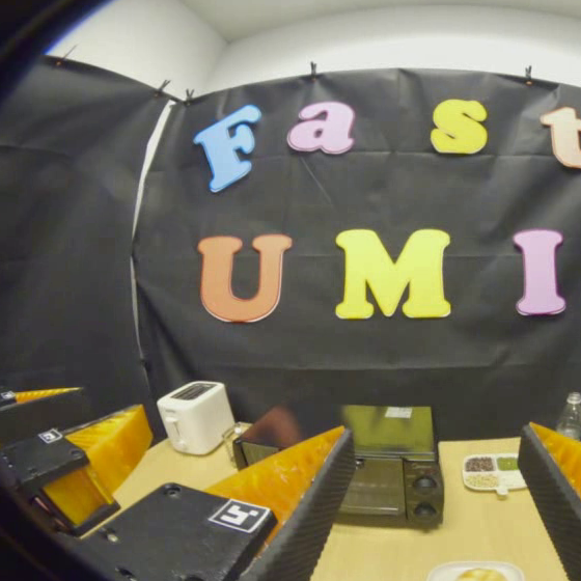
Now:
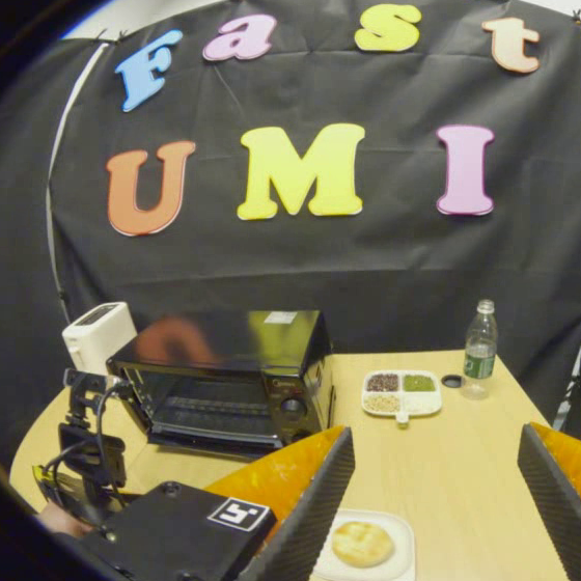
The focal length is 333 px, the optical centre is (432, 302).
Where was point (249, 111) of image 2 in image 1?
[341, 210]
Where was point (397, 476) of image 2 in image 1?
[503, 540]
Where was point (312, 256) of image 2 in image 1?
[406, 354]
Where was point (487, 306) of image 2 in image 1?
[575, 397]
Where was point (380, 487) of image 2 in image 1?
[489, 542]
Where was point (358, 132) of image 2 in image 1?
[444, 238]
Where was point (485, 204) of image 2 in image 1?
[558, 304]
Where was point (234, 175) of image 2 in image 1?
[332, 275]
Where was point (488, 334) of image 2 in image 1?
[575, 420]
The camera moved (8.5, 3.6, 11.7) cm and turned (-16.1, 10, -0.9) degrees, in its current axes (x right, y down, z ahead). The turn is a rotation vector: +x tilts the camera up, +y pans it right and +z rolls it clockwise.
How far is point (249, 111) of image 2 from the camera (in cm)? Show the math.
In image 1: (341, 210)
Lens distortion: too large to triangulate
Estimated depth ≈ 70.5 cm
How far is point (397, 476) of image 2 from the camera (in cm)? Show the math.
In image 1: (503, 540)
Lens distortion: too large to triangulate
Estimated depth ≈ 44.2 cm
